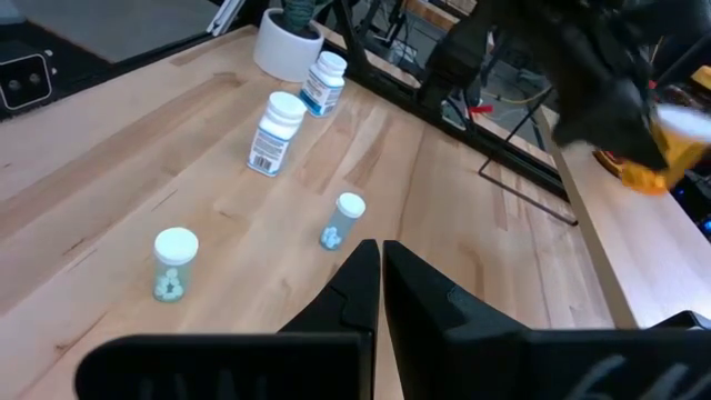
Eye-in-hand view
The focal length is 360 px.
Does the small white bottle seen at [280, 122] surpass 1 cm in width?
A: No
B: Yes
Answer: B
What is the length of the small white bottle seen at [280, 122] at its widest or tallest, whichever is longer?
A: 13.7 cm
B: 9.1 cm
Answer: B
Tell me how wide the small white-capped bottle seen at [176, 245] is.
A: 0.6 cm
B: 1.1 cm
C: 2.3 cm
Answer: C
